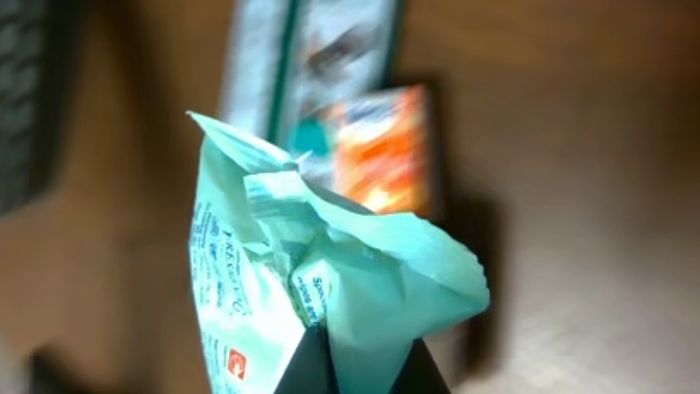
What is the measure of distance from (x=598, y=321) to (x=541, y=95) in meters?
0.113

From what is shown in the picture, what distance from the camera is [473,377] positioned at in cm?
31.1

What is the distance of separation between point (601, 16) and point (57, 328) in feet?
2.038

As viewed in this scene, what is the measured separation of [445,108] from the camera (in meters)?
0.311

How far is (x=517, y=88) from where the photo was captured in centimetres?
28.4

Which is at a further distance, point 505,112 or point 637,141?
point 505,112

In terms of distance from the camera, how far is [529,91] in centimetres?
28.0

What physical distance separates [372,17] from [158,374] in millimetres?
368

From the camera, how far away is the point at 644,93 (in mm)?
248

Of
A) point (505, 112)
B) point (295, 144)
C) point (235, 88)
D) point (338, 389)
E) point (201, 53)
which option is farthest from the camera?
point (201, 53)

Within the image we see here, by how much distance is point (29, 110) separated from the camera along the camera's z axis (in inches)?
21.14

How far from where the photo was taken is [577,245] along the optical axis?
0.889 ft

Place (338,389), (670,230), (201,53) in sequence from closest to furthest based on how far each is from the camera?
1. (338,389)
2. (670,230)
3. (201,53)

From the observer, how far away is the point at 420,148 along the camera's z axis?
0.968 ft

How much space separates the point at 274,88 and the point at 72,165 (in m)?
0.326

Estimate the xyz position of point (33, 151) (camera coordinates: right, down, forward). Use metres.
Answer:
(-0.321, -0.046, 0.560)

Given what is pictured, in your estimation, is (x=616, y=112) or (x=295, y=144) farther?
(x=295, y=144)

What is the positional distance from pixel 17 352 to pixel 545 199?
0.683 m

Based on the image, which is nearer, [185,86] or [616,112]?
[616,112]

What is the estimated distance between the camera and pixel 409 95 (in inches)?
11.64

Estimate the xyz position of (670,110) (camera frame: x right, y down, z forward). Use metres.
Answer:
(0.142, -0.038, 0.242)

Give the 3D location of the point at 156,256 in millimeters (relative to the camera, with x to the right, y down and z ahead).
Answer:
(-171, 52, 495)
